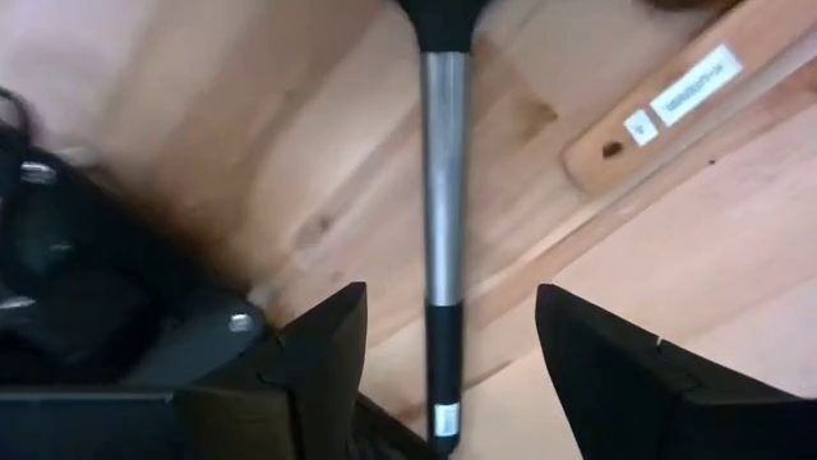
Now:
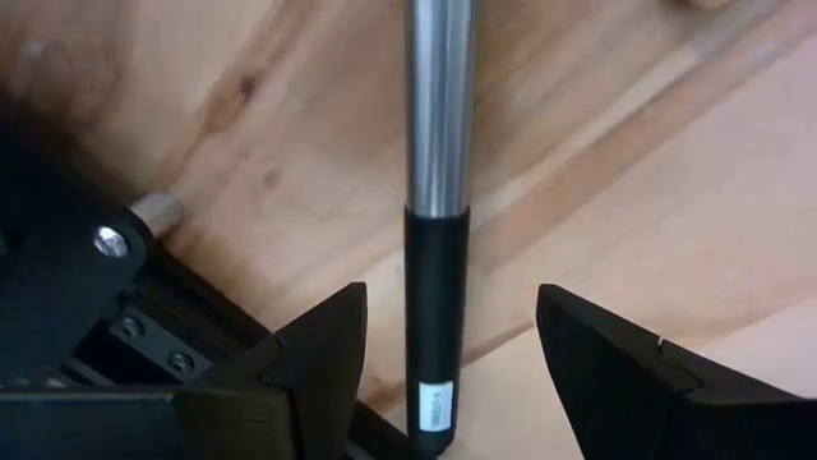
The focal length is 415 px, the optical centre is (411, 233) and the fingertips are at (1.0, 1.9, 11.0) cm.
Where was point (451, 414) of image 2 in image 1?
[457, 424]
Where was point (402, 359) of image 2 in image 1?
[423, 388]
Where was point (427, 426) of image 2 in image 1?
[440, 432]
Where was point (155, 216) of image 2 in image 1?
[262, 300]
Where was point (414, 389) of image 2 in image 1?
[431, 407]
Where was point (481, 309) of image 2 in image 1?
[475, 353]
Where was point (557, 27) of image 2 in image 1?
[513, 195]
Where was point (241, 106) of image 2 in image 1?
[320, 234]
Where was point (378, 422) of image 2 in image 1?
[405, 431]
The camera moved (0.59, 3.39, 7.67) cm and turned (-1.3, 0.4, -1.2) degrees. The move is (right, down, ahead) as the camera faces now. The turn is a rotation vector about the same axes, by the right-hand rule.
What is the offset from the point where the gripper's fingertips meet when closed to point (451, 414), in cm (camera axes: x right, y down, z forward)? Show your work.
Same point in image 1: (457, 424)
Lens distortion: small
Corrected for the turn = (457, 424) rotated by (1.3, -0.4, 1.2) degrees = (450, 413)
Parallax in x = 450 - 451 = -1 px, too small to triangulate
Estimated depth ≈ 15.8 cm
Right of the camera = (x - centre x) · depth / focal length = (451 - 411) · 15.8 / 415 = 1.5 cm
Down from the camera = (y - centre y) · depth / focal length = (414 - 233) · 15.8 / 415 = 6.9 cm
From the fingertips = (right, down, depth) - fingertips = (1.5, 6.9, 15.8) - (1.0, 1.9, 11.0) = (0.5, 5.0, 4.8) cm
Is that point where the fingertips would close? no
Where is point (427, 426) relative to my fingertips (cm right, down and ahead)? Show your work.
Same point in image 1: (440, 432)
Lens distortion: small
Corrected for the turn = (440, 432) rotated by (1.3, -0.4, 1.2) degrees = (433, 421)
Parallax in x = 433 - 427 = 6 px, too small to triangulate
Estimated depth ≈ 15.9 cm
Right of the camera = (x - centre x) · depth / focal length = (427 - 411) · 15.9 / 415 = 0.6 cm
Down from the camera = (y - centre y) · depth / focal length = (426 - 233) · 15.9 / 415 = 7.4 cm
From the fingertips = (right, down, depth) - fingertips = (0.6, 7.4, 15.9) - (1.0, 1.9, 11.0) = (-0.4, 5.5, 4.9) cm
Is that point where the fingertips would close? no
